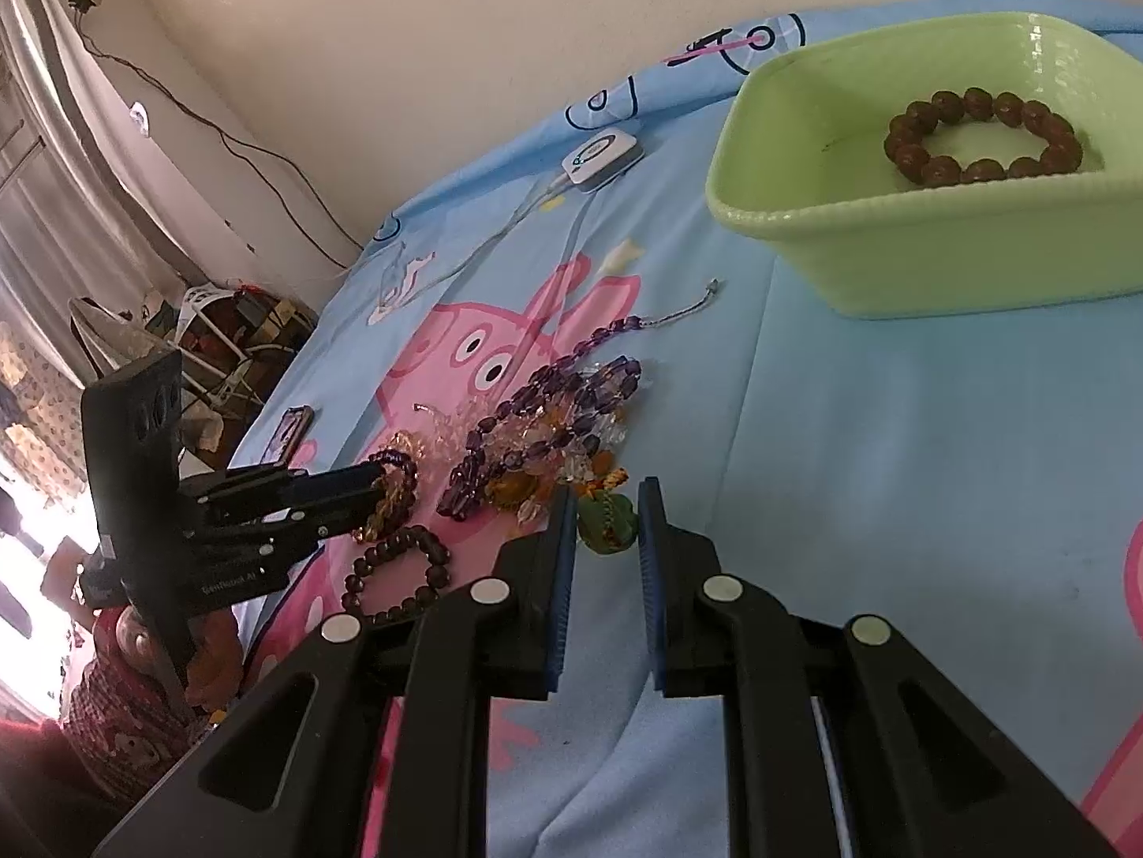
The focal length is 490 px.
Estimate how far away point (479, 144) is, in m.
0.515
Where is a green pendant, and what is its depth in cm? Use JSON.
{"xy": [603, 525], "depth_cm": 11.6}
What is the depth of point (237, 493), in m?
0.197
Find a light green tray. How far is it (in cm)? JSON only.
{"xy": [956, 226], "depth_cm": 8.7}
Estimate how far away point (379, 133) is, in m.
0.541
